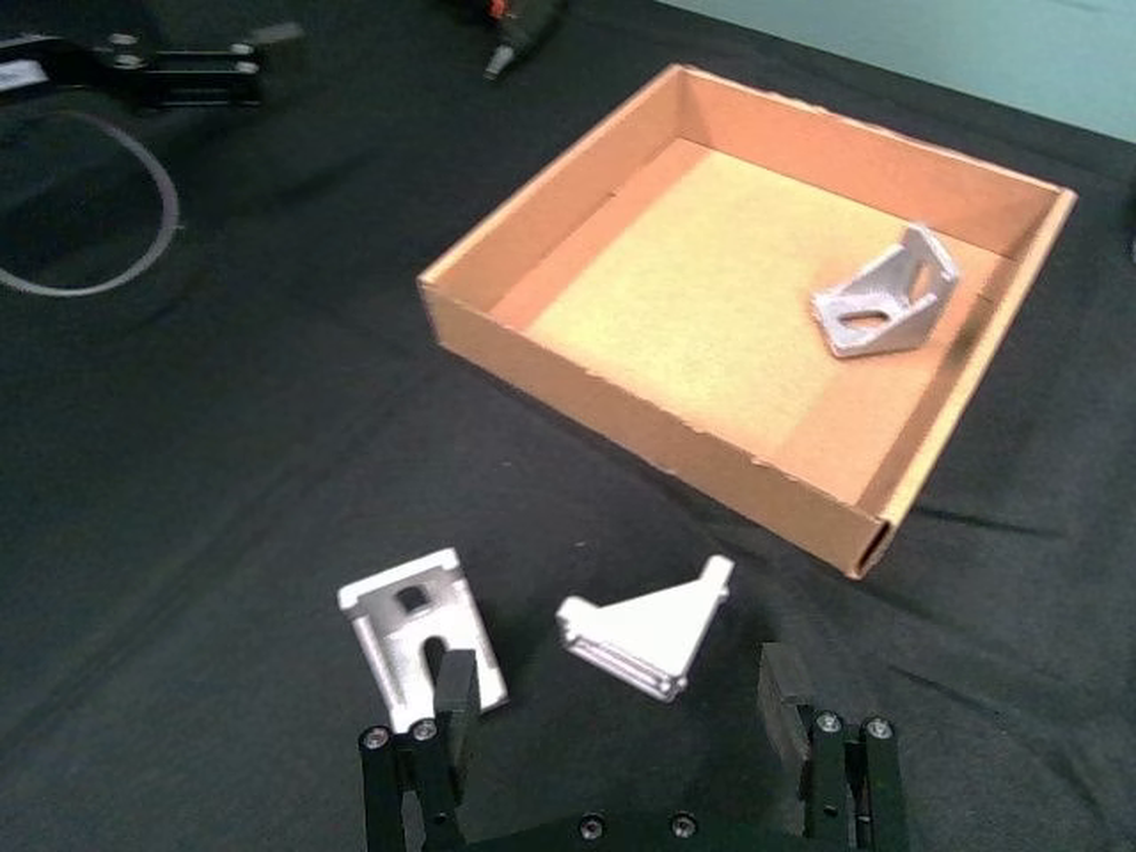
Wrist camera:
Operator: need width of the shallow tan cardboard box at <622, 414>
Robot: around 203 mm
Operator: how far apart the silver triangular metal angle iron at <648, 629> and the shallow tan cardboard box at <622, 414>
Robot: around 85 mm
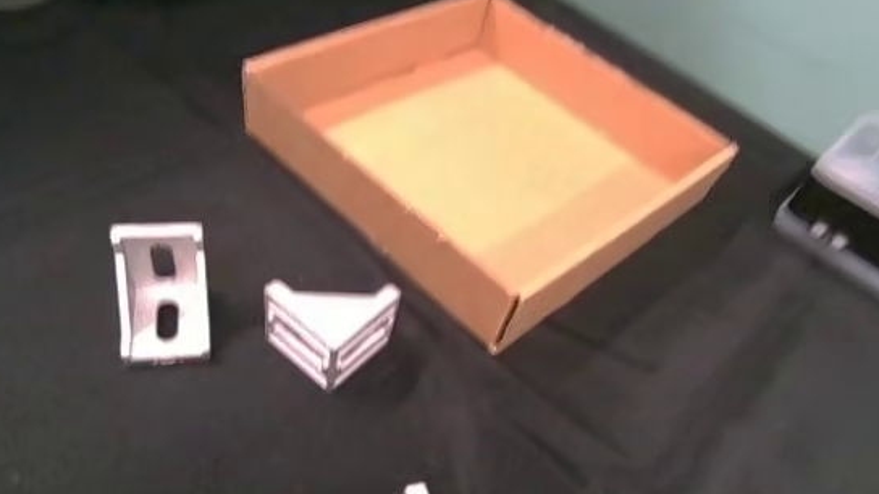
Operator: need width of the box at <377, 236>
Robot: around 208 mm
